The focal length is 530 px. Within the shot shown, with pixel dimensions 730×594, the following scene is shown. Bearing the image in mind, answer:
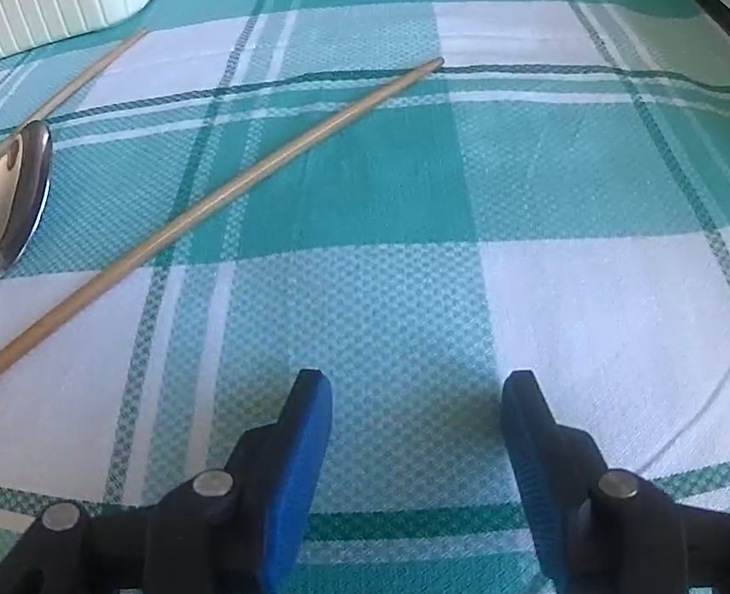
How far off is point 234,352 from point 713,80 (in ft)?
0.793

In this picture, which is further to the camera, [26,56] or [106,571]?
[26,56]

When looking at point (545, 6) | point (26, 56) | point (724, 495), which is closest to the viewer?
point (724, 495)

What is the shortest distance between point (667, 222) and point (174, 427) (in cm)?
16.2

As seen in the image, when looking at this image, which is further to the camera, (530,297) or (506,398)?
(530,297)

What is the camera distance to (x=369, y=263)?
15.3 centimetres

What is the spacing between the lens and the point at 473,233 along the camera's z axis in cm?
15.6

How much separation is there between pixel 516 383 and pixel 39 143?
7.44 inches

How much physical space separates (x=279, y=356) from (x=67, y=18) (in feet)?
0.929

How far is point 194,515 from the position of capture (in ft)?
0.241

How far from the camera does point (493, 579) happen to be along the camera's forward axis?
10.2cm

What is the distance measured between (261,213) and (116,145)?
0.284 ft

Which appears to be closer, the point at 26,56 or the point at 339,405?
the point at 339,405

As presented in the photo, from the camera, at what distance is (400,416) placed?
127 mm

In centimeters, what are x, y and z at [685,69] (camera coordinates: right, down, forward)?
(15.5, -10.8, 20.3)

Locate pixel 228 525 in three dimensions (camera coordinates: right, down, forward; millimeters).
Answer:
(-22, 36, 75)

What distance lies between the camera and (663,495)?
0.070 metres

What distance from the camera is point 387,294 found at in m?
0.146

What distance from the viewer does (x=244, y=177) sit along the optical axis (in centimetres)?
17.8

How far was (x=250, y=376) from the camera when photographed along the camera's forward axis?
13.7 centimetres

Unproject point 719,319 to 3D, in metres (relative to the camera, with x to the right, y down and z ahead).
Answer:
(0.103, 0.009, 0.129)

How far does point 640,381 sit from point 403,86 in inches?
5.70

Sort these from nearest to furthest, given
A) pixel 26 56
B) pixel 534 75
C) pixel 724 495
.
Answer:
pixel 724 495 < pixel 534 75 < pixel 26 56
